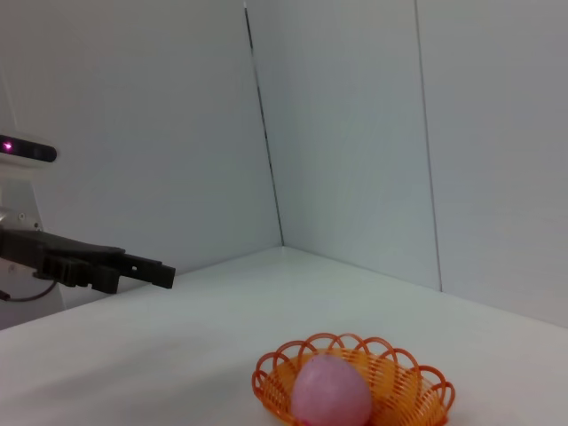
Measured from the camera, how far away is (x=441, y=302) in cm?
65.6

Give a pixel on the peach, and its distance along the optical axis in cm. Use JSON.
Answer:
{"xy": [330, 389], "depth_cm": 40.3}

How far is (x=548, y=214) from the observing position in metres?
0.53

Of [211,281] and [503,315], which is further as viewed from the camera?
[211,281]

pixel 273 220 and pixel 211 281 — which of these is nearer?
pixel 211 281

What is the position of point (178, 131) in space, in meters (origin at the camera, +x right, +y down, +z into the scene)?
(-0.187, -0.139, 0.909)

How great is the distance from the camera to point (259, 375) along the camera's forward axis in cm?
47.2

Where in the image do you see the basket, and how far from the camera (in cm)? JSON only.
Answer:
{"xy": [417, 390], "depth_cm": 42.8}

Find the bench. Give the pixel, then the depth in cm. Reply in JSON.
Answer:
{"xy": [223, 329], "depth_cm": 67.5}

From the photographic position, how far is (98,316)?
0.79 meters

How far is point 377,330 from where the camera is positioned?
1.989 feet

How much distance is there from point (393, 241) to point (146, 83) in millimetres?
471

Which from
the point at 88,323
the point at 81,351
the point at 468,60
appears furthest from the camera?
the point at 88,323

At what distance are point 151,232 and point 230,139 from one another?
211 millimetres

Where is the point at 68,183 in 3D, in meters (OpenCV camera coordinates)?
(-0.345, -0.048, 0.846)

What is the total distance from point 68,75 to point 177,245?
31.8 cm

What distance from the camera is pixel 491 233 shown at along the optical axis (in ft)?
1.96

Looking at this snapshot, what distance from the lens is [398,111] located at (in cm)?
67.5

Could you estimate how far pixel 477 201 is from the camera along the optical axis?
0.60 m

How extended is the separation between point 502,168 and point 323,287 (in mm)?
305
